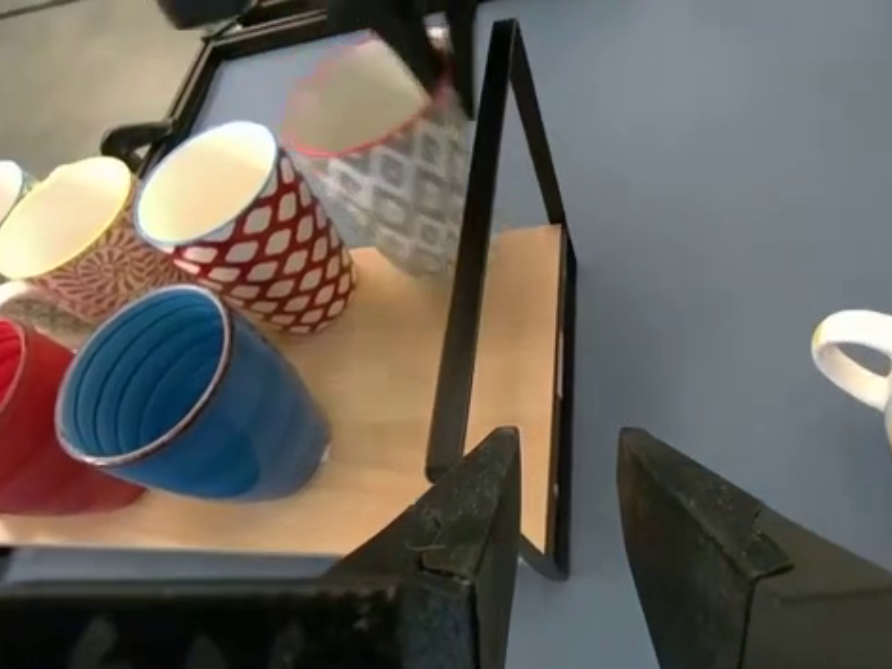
**Tell the distance of the fingers tips to the grey-patterned white mug near (409, 167). (Unit: inches) Use a full sentence.**
The separation between the fingertips and the grey-patterned white mug near (409, 167) measures 8.1 inches.

**Tell the distance of the fingers tips to the red-and-white patterned mug near (229, 210). (Unit: inches) Use a full sentence.**
The separation between the fingertips and the red-and-white patterned mug near (229, 210) measures 9.7 inches.

